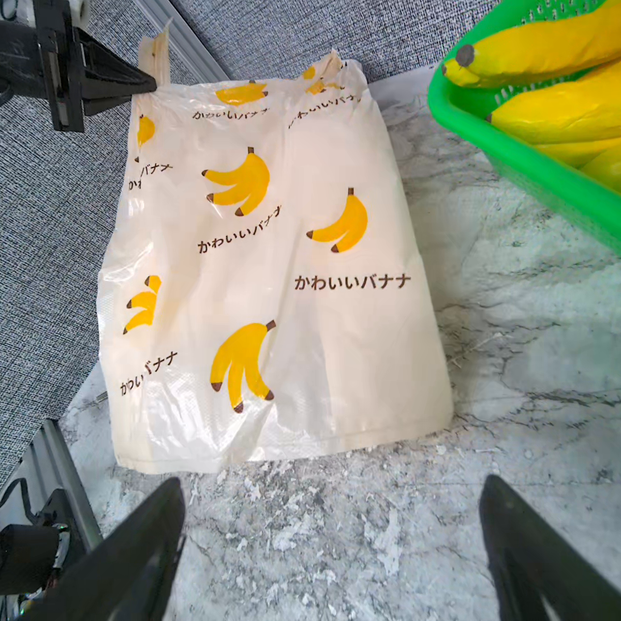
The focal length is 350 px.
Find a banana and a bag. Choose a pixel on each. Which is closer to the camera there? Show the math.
Banana: pixel (250, 177), depth: about 31.6 cm
Bag: pixel (270, 348), depth: about 23.7 cm
Compare the depths: 23.7 < 31.6
Answer: bag
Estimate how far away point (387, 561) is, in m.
0.234
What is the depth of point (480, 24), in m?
0.295
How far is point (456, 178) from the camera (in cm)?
37.2
